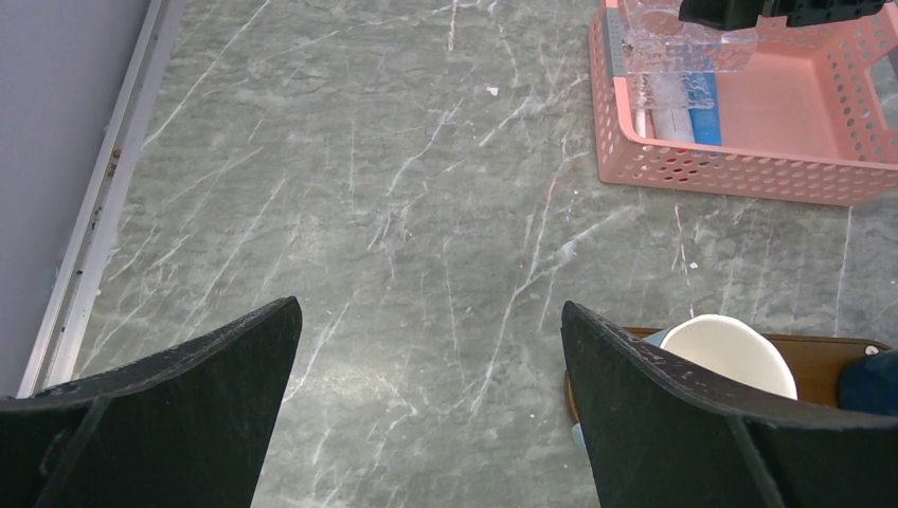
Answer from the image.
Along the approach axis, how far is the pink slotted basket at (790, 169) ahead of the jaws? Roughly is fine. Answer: ~23 cm
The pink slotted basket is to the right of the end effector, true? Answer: yep
